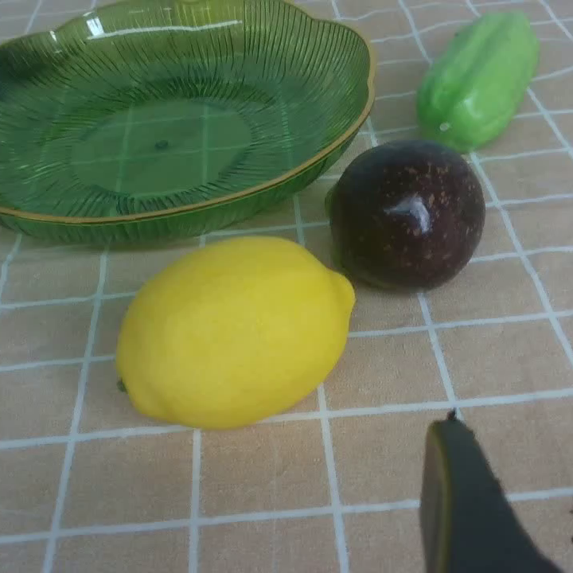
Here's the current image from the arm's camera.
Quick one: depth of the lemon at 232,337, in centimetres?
23.1 cm.
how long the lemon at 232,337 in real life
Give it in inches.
3.5 in.
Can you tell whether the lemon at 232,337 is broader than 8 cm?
No.
